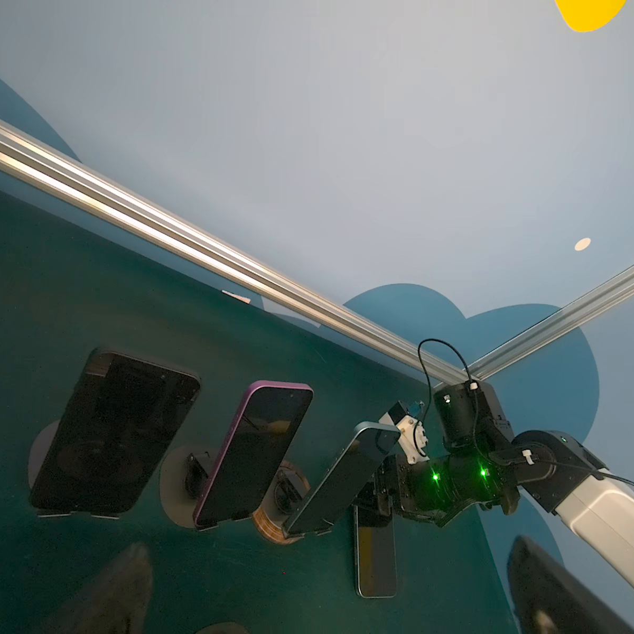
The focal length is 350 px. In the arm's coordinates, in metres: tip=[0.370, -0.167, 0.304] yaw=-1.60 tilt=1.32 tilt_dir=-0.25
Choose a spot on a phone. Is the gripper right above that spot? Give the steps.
Phone: at (274, 403)
Spot straight below the gripper: below the picture
Offset right in the picture ≈ 0.059 m
Offset up in the picture ≈ 0.148 m
Picture right, in the arm's axes = (cos(yaw), sin(yaw)) = (cos(-1.60), sin(-1.60)) = (-0.029, -1.000)
Picture up, in the arm's axes = (-sin(yaw), cos(yaw)) = (1.000, -0.029)
Move = offset right × picture right + offset up × picture up = 0.059 × (-0.029, -1.000) + 0.148 × (1.000, -0.029) = (0.146, -0.063) m
New position = tip + move = (0.370, -0.167) + (0.146, -0.063) = (0.516, -0.230) m
Length of the move = √(0.146² + (-0.063)²) = 0.159 m
Lined up (within 0.02 m)? 0.159 ≥ 0.02, so no
